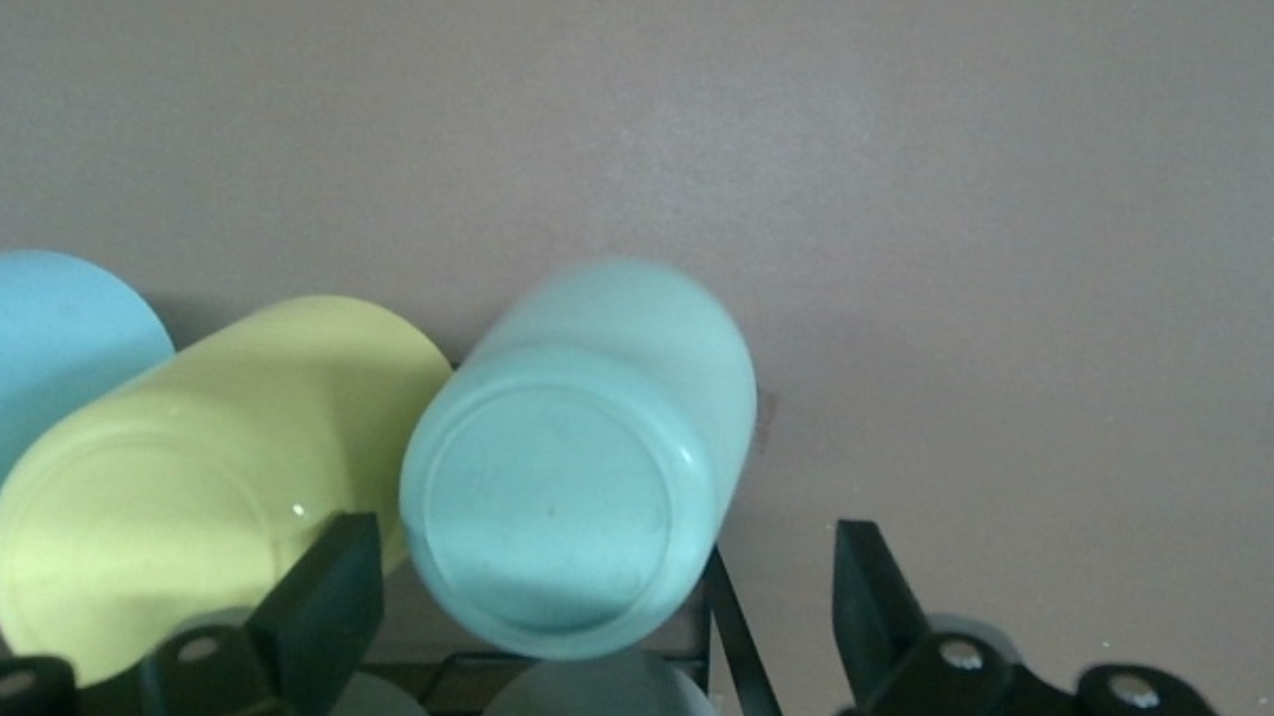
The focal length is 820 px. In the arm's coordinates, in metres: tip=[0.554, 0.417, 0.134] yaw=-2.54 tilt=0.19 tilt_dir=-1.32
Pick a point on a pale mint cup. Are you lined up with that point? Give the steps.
Pale mint cup: pixel (571, 467)
Going straight down, the gripper lands at: (615, 541)
Error right in the picture ≈ -0.007 m
Error up in the picture ≈ 0.020 m
Picture right, in the arm's axes = (cos(yaw), sin(yaw)) = (cos(-2.54), sin(-2.54)) = (-0.824, -0.566)
Picture up, in the arm's axes = (-sin(yaw), cos(yaw)) = (0.566, -0.824)
Move = error right × picture right + error up × picture up = -0.007 × (-0.824, -0.566) + 0.020 × (0.566, -0.824) = (0.017, -0.013) m
New position = tip + move = (0.554, 0.417) + (0.017, -0.013) = (0.571, 0.404) m
Distance to move = √(0.017² + (-0.013)²) = 0.021 m
Lined up (within 0.02 m)? 0.021 ≥ 0.02, so no
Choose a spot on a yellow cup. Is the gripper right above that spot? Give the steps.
Yellow cup: pixel (159, 510)
Going straight down, the gripper lands at: (615, 541)
Error right in the picture ≈ -0.075 m
Error up in the picture ≈ 0.015 m
Picture right, in the arm's axes = (cos(yaw), sin(yaw)) = (cos(-2.54), sin(-2.54)) = (-0.824, -0.566)
Picture up, in the arm's axes = (-sin(yaw), cos(yaw)) = (0.566, -0.824)
Move = error right × picture right + error up × picture up = -0.075 × (-0.824, -0.566) + 0.015 × (0.566, -0.824) = (0.070, 0.030) m
New position = tip + move = (0.554, 0.417) + (0.070, 0.030) = (0.624, 0.447) m
Distance to move = √(0.070² + 0.030²) = 0.076 m
Lined up (within 0.02 m)? 0.076 ≥ 0.02, so no
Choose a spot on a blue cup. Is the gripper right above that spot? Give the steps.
Blue cup: pixel (75, 334)
Going straight down, the gripper lands at: (615, 541)
Error right in the picture ≈ -0.124 m
Error up in the picture ≈ 0.042 m
Picture right, in the arm's axes = (cos(yaw), sin(yaw)) = (cos(-2.54), sin(-2.54)) = (-0.824, -0.566)
Picture up, in the arm's axes = (-sin(yaw), cos(yaw)) = (0.566, -0.824)
Move = error right × picture right + error up × picture up = -0.124 × (-0.824, -0.566) + 0.042 × (0.566, -0.824) = (0.126, 0.036) m
New position = tip + move = (0.554, 0.417) + (0.126, 0.036) = (0.680, 0.453) m
Distance to move = √(0.126² + 0.036²) = 0.131 m
Lined up (within 0.02 m)? 0.131 ≥ 0.02, so no
